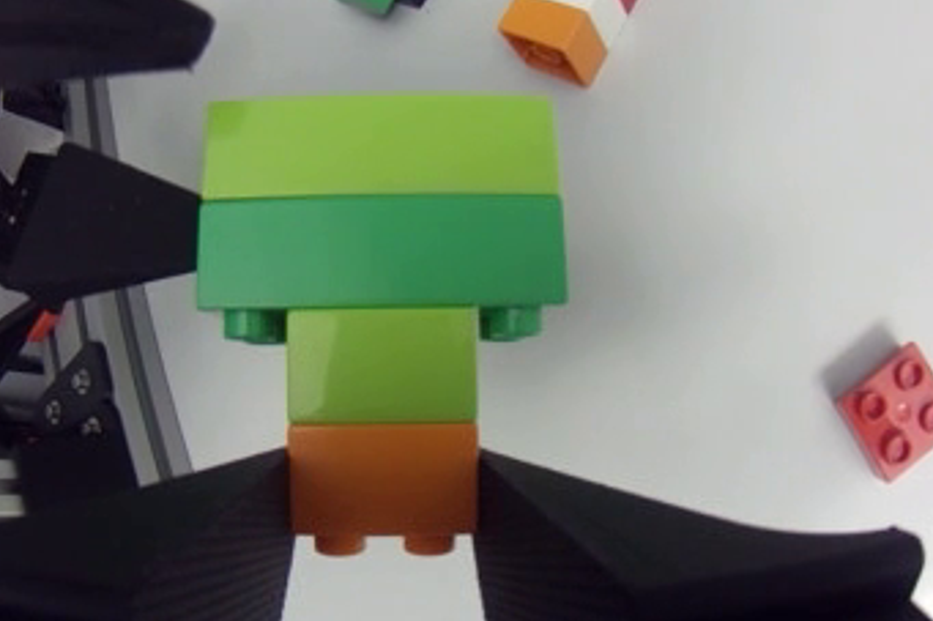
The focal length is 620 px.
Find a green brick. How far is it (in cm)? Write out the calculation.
Position in the image: (335, 143)
Edges: (205, 149), (553, 142)
Size in pixels = √((553 − 205)² + (149 − 142)²) = 348 px
True size ≈ 6.1 cm
Distance = focal length × true size / size in pixels = 620 × 6.1 / 348 = 10.9 cm
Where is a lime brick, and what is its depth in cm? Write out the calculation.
Position in the image: (381, 362)
Edges: (288, 366), (474, 366)
Size in pixels = 474 − 288 = 186 px
True size ≈ 3.0 cm
Distance = focal length × true size / size in pixels = 620 × 3.0 / 186 = 10.0 cm
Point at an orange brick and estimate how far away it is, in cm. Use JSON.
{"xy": [381, 477], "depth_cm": 9.9}
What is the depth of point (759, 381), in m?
0.180
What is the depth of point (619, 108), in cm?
22.1
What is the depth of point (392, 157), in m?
0.104
